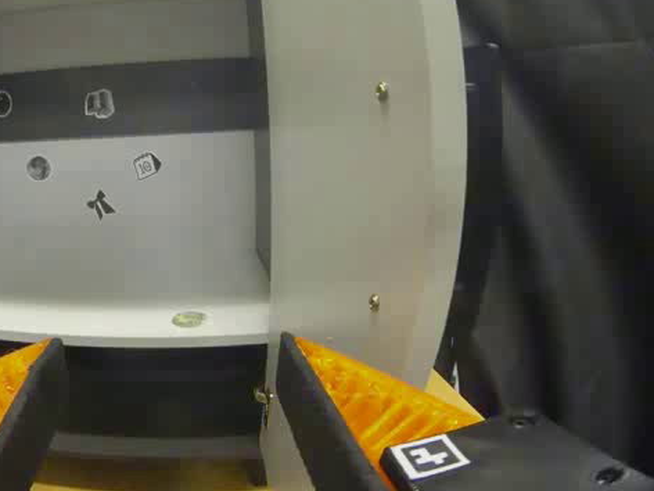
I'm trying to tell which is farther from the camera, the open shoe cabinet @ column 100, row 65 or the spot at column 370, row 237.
the open shoe cabinet @ column 100, row 65

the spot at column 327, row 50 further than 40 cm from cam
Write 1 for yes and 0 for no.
0

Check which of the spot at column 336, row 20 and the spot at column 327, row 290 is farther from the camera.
the spot at column 327, row 290

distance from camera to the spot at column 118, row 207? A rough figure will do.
about 61 cm

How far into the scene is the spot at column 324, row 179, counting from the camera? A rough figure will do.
about 25 cm

